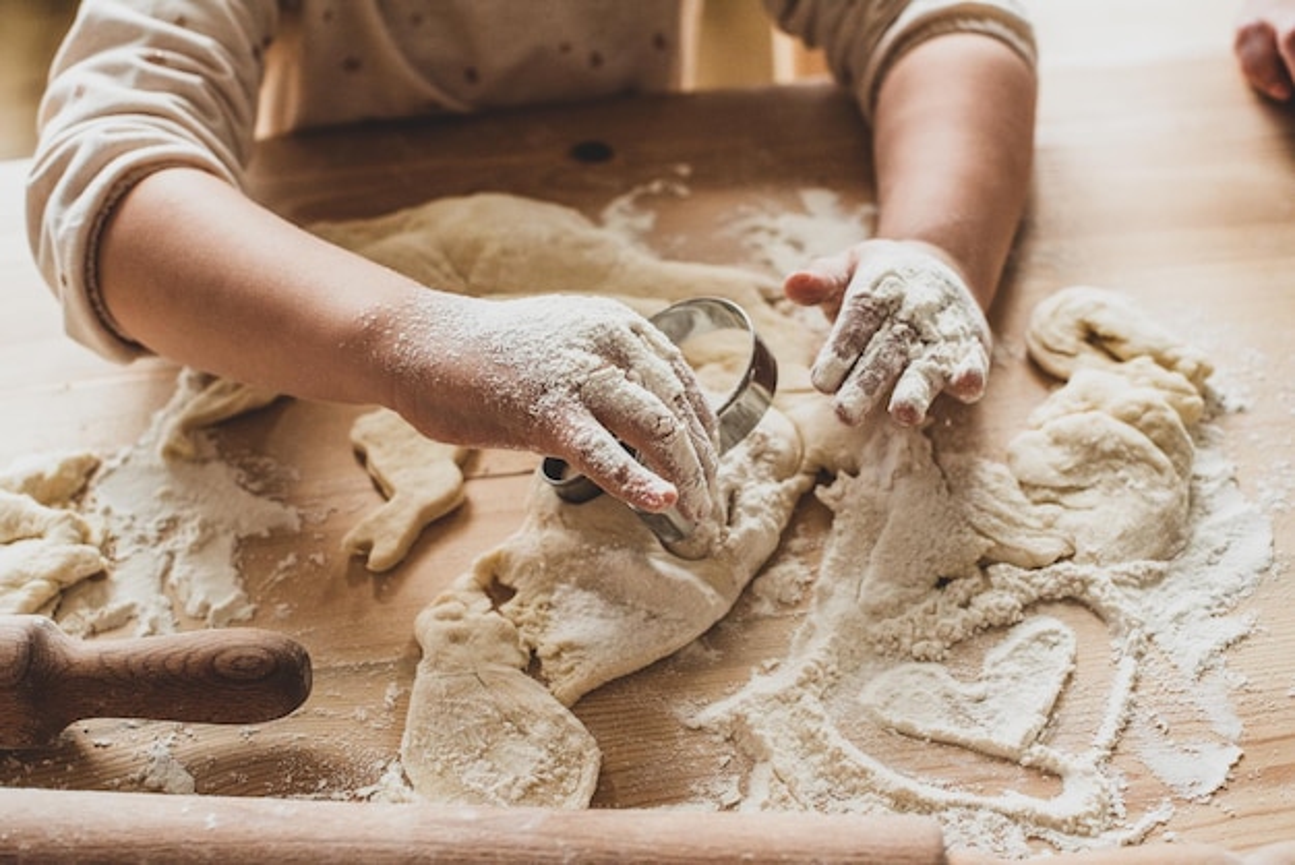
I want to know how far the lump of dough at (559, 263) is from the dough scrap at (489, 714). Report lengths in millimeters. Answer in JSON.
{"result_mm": 236}
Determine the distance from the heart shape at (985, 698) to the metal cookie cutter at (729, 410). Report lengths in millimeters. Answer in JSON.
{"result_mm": 151}
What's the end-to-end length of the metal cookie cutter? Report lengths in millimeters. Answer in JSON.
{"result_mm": 100}
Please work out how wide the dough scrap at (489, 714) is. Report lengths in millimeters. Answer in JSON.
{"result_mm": 60}
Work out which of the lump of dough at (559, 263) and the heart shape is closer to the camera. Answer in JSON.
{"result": "heart shape"}
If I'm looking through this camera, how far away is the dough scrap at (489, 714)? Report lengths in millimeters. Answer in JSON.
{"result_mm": 732}
